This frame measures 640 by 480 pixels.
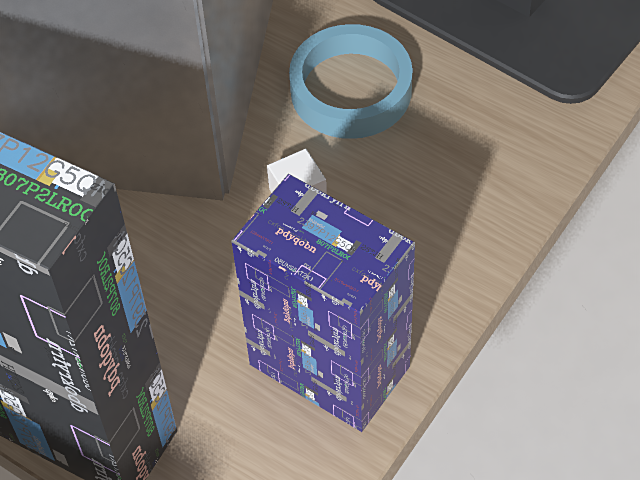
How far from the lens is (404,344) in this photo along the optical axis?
99.2 centimetres

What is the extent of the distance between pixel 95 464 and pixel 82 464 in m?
0.018

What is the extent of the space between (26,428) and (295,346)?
185 mm

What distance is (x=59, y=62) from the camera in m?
1.006

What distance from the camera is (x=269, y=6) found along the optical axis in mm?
1212

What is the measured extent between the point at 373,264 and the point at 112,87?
24.9 centimetres

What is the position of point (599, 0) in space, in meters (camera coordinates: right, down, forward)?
(0.228, -0.195, 1.202)

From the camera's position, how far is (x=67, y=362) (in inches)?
32.69

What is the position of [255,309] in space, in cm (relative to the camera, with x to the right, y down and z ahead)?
(-4.2, 4.5, 96.0)

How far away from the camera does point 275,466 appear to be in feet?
3.267

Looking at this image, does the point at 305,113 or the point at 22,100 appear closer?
the point at 22,100

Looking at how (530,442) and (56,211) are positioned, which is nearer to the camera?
(56,211)

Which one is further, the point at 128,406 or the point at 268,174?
the point at 268,174

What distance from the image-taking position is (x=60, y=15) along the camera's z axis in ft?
3.163

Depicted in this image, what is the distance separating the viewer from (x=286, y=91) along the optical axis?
46.19 inches

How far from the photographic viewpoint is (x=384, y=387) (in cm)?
100.1

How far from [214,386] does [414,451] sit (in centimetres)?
85.9
